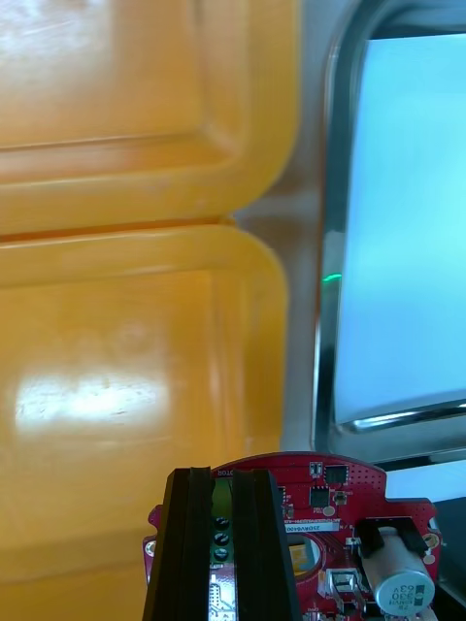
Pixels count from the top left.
**Is point <147, 293> more remote from the camera than point <23, 143>?**
yes

**Is point <15, 212> more remote from the camera than point <228, 371>?**
no

**Is point <102, 176> more remote from the camera than point <421, 331>?**
no

